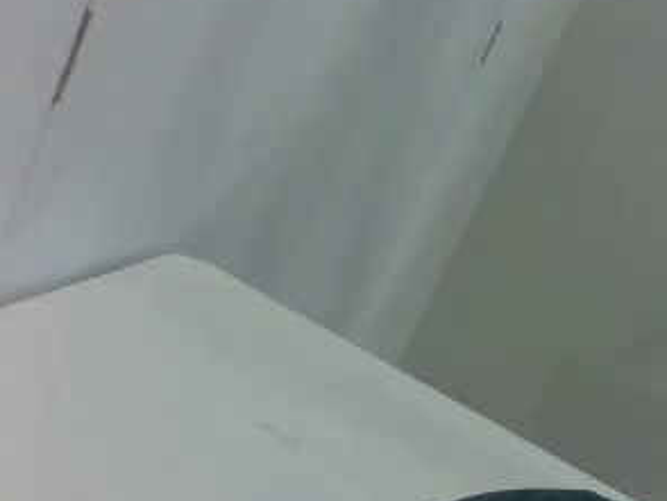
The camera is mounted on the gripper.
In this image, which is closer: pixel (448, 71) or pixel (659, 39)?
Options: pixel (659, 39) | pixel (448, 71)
pixel (448, 71)

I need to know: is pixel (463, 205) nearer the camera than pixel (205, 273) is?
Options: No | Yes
No

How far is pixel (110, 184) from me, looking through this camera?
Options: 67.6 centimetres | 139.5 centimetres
67.6 centimetres

